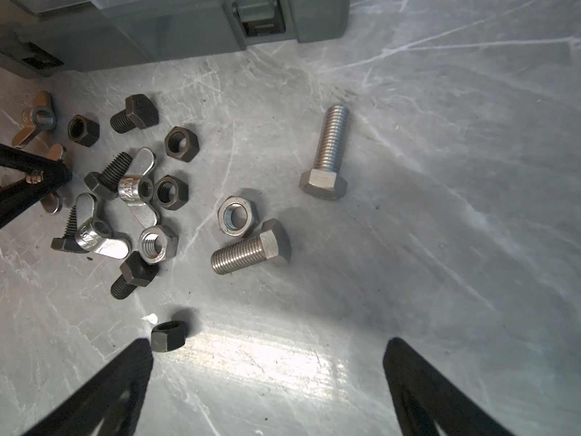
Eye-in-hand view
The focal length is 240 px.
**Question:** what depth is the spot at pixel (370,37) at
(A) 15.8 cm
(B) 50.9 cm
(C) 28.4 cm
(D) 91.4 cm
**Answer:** A

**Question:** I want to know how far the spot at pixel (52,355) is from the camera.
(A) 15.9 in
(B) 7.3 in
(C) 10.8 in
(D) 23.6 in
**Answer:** B

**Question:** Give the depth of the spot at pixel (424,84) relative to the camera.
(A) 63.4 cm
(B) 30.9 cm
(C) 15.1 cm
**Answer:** C

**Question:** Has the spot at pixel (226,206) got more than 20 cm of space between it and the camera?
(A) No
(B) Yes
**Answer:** A

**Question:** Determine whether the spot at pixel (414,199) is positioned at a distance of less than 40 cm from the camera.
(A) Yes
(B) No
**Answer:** A

